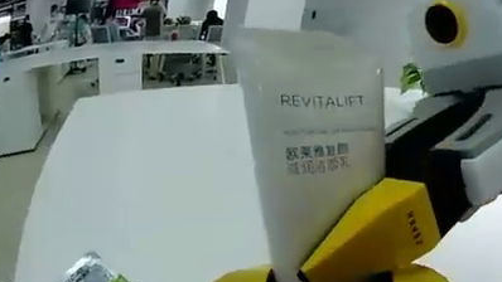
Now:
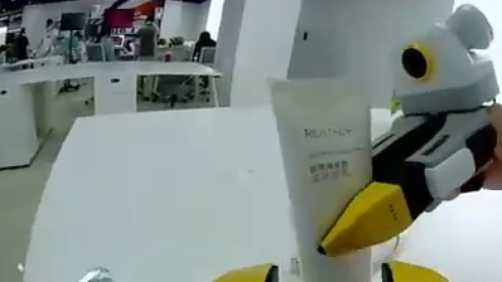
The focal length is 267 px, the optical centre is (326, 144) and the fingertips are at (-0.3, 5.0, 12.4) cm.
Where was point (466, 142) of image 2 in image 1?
out of view
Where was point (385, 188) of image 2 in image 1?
[403, 187]
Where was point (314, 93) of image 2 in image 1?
[315, 50]
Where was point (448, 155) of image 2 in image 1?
[493, 141]
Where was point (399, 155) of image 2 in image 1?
[423, 142]
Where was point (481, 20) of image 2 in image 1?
out of view
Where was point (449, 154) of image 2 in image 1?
[495, 139]
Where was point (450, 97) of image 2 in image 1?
[489, 68]
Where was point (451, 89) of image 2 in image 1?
[489, 57]
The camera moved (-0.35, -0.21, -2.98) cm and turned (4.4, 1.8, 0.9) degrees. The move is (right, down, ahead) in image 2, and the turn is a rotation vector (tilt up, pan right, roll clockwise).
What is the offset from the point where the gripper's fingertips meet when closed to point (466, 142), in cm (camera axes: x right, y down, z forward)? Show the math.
Same point in image 1: out of view, so can't triangulate
Estimated depth ≈ 13.8 cm
Right of the camera ≈ 8.0 cm
Down from the camera ≈ -0.1 cm
Offset = (right, down, depth) − fingertips = (8.0, -0.1, 13.8) − (-0.3, 5.0, 12.4) = (8.3, -5.1, 1.4) cm
Would the fingertips close on that exact spot? no
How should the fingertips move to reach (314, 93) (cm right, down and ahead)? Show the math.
Same point in image 1: (315, 50)
Lens distortion: too large to triangulate
Estimated depth ≈ 13.3 cm
Right of the camera = (x − centre x) × depth ÷ focal length = (314 − 326) × 13.3 ÷ 267 = -0.6 cm
Down from the camera = (y − centre y) × depth ÷ focal length = (93 − 144) × 13.3 ÷ 267 = -2.5 cm
Offset = (right, down, depth) − fingertips = (-0.6, -2.5, 13.3) − (-0.3, 5.0, 12.4) = (-0.3, -7.5, 0.9) cm
Would the fingertips close on that exact spot? no
